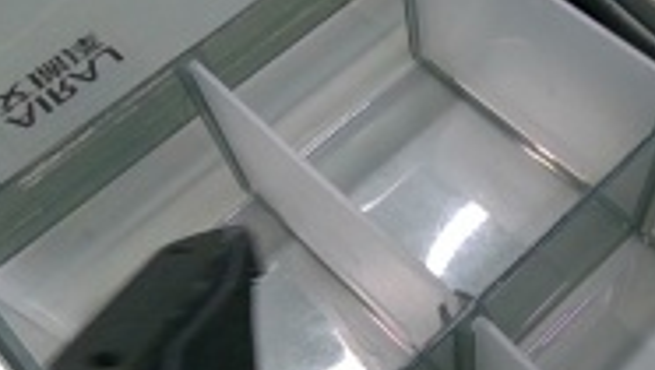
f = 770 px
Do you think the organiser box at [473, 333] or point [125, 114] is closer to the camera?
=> the organiser box at [473, 333]
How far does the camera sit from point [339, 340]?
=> 5.7 inches
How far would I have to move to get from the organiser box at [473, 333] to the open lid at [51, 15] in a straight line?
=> 5.9 inches
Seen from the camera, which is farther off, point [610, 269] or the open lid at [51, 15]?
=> the open lid at [51, 15]
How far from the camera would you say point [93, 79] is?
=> 6.5 inches
